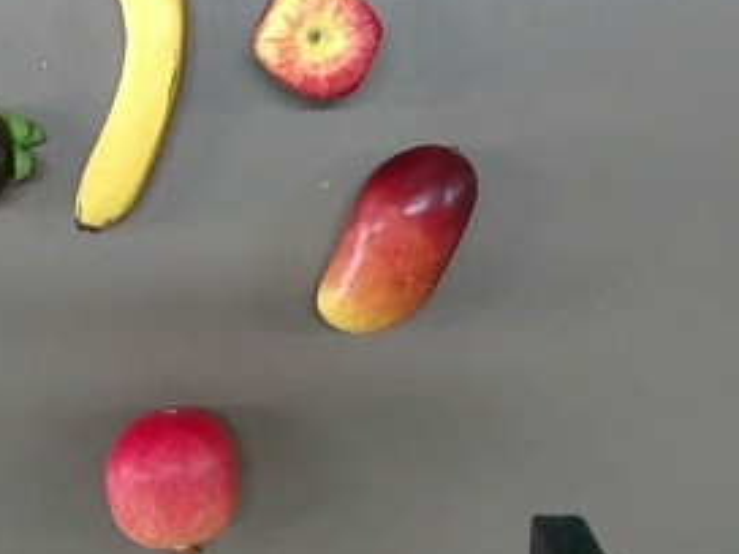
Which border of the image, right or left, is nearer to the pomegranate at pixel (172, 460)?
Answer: left
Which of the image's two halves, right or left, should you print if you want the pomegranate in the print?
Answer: left
